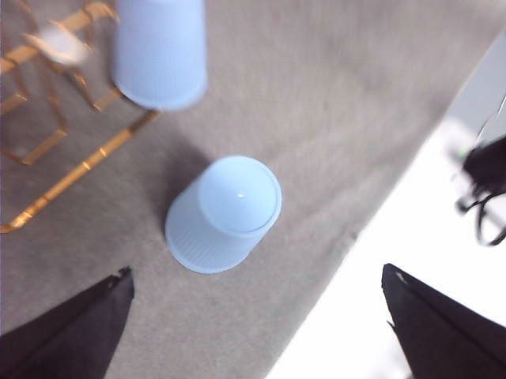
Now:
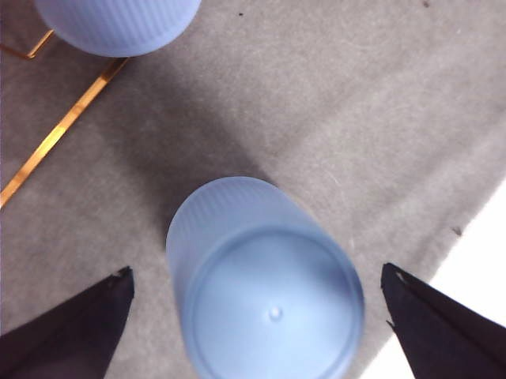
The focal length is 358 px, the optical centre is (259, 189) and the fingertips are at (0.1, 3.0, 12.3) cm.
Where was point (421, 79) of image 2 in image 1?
[325, 145]
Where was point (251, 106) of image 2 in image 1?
[224, 149]
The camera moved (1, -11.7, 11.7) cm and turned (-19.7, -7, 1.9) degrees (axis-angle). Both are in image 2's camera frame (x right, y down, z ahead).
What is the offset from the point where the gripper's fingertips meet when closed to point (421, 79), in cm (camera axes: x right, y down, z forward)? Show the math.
In image 1: (325, 145)
Lens distortion: small
With the camera's turn undone = (325, 145) rotated by (19.7, 7, -1.9) degrees = (378, 1)
Disparity in y = 1 - 79 = -78 px
Pixels from centre = 1 - 189 = -188 px
Depth = (focal length * move down - pixels from centre * move ahead) / disparity = (358 * (-11.7) - (-188) * 11.7) / (-78) = (-4188.6 - (-2199.6)) / (-78) = -1989 / (-78) = 25.5 cm
Right of the camera = (x - centre x) * depth / focal length = (421 - 259) * 25.5 / 358 = 11.5 cm
Down from the camera = (y - centre y) * depth / focal length = (79 - 189) * 25.5 / 358 = -7.8 cm
From the fingertips = (right, down, depth) - fingertips = (11.5, -7.8, 25.5) - (0.1, 3.0, 12.3) = (11.4, -10.8, 13.2) cm
Between the fingers? no
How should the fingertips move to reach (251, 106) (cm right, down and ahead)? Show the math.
In image 1: (224, 149)
Lens distortion: small
With the camera's turn undone = (224, 149) rotated by (19.7, 7, -1.9) degrees = (263, 15)
Disparity in y = 15 - 106 = -91 px
Pixels from centre = 15 - 189 = -174 px
Depth = (focal length * move down - pixels from centre * move ahead) / disparity = (358 * (-11.7) - (-174) * 11.7) / (-91) = (-4188.6 - (-2035.8)) / (-91) = -2152.8 / (-91) = 23.7 cm
Right of the camera = (x - centre x) * depth / focal length = (251 - 259) * 23.7 / 358 = -0.5 cm
Down from the camera = (y - centre y) * depth / focal length = (106 - 189) * 23.7 / 358 = -5.5 cm
From the fingertips = (right, down, depth) - fingertips = (-0.5, -5.5, 23.7) - (0.1, 3.0, 12.3) = (-0.6, -8.5, 11.4) cm
Between the fingers? no
